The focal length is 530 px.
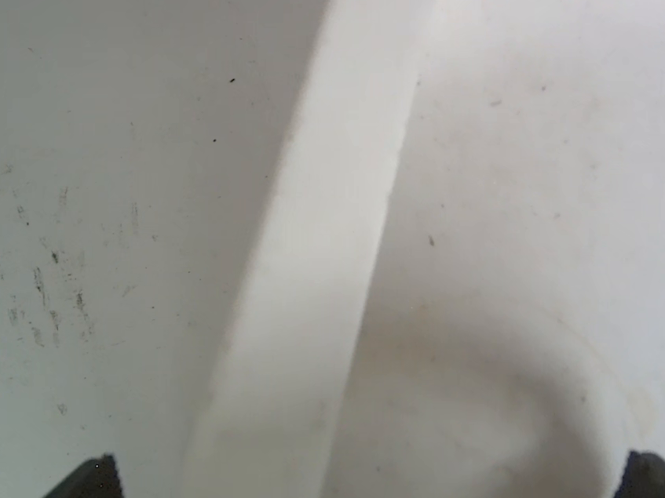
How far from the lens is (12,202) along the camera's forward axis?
322mm

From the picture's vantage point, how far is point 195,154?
341 mm

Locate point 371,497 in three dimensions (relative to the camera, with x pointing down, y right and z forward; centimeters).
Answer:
(4.1, 0.8, 9.9)

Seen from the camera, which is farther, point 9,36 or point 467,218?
point 9,36

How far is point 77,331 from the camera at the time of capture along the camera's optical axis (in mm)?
320

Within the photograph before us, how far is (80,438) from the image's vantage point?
31.3cm

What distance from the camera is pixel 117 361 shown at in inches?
12.63

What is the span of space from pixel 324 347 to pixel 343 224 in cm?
1.8

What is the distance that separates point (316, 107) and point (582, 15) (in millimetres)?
78

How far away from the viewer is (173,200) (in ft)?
1.102

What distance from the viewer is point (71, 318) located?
1.049ft

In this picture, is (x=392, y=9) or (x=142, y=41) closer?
(x=392, y=9)

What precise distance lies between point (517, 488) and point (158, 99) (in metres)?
0.308

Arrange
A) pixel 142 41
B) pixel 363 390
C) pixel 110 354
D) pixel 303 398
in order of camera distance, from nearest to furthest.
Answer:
1. pixel 303 398
2. pixel 363 390
3. pixel 110 354
4. pixel 142 41

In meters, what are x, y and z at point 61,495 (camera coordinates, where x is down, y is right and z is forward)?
(0.035, -0.041, 0.089)

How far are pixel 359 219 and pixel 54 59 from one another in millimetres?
325

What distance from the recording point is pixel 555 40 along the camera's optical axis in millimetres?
114

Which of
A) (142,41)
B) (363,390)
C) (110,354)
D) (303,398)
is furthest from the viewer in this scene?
(142,41)

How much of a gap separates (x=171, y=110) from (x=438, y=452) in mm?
294

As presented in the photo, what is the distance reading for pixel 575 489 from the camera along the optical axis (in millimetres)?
109

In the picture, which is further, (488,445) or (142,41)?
(142,41)

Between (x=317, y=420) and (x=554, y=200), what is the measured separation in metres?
0.070

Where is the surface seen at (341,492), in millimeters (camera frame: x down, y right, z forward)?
(39, 2, 97)
